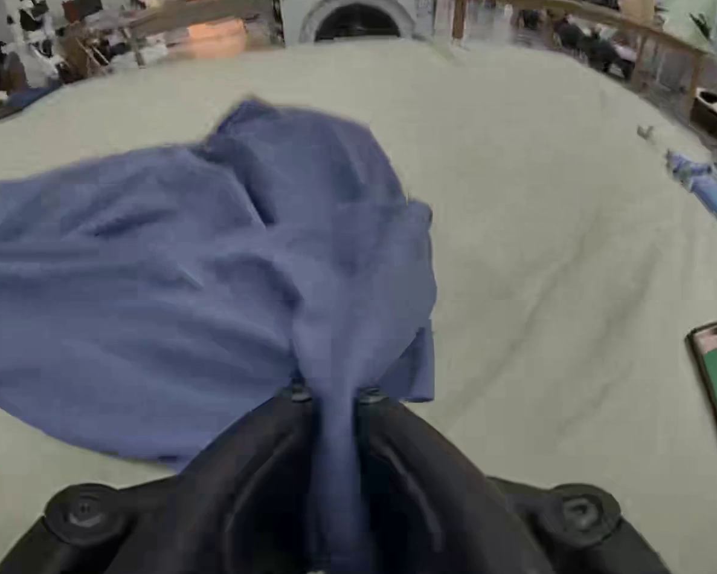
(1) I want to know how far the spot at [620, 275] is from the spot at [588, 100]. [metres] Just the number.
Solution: 0.454
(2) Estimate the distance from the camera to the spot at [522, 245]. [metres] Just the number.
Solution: 0.248
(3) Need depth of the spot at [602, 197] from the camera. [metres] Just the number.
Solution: 0.289
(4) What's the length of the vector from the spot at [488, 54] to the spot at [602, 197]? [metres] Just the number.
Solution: 0.566
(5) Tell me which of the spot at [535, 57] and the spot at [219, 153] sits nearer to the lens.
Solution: spot at [219, 153]
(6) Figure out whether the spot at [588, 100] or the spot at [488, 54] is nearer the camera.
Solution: spot at [588, 100]
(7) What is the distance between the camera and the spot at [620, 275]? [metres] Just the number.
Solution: 0.226
